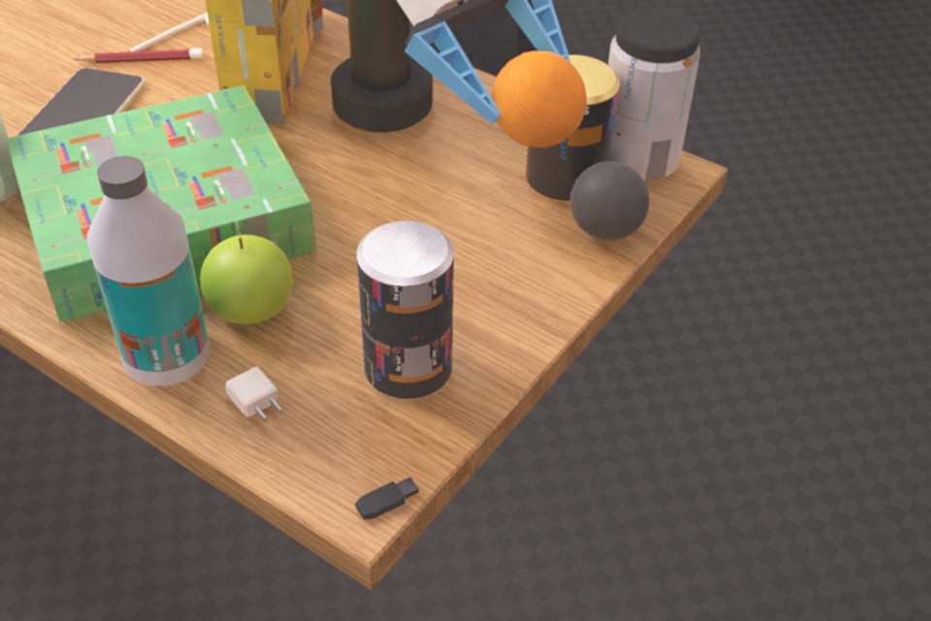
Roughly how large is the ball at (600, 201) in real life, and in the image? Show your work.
Real size ≈ 6.5 cm
Opposite edges: (570, 201), (649, 201)
Size in pixels = 649 − 570 = 79 px
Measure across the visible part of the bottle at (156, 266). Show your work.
Real size ≈ 6.4 cm
Opposite edges: (99, 283), (191, 257)
Size in pixels = √((191 − 99)² + (283 − 257)²) = 96 px
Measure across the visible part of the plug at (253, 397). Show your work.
Real size ≈ 2.9 cm
Opposite edges: (240, 409), (271, 383)
Size in pixels = √((271 − 240)² + (409 − 383)²) = 40 px
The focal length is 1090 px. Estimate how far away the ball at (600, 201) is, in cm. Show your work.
Distance from the camera = focal length × real size / size in pixels = 1090 × 6.5 / 79 = 89.7 cm
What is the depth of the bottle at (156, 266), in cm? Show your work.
Distance from the camera = focal length × real size / size in pixels = 1090 × 6.4 / 96 = 72.7 cm
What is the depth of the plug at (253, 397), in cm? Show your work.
Distance from the camera = focal length × real size / size in pixels = 1090 × 2.9 / 40 = 79.0 cm
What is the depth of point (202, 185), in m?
0.894
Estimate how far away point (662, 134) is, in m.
0.956
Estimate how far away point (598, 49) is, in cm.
279.8
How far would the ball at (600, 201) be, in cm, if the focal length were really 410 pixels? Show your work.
Distance from the camera = focal length × real size / size in pixels = 410 × 6.5 / 79 = 33.7 cm
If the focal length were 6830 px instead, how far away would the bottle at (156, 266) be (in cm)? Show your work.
Distance from the camera = focal length × real size / size in pixels = 6830 × 6.4 / 96 = 455.3 cm
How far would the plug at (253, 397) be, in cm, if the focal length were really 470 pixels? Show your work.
Distance from the camera = focal length × real size / size in pixels = 470 × 2.9 / 40 = 34.1 cm
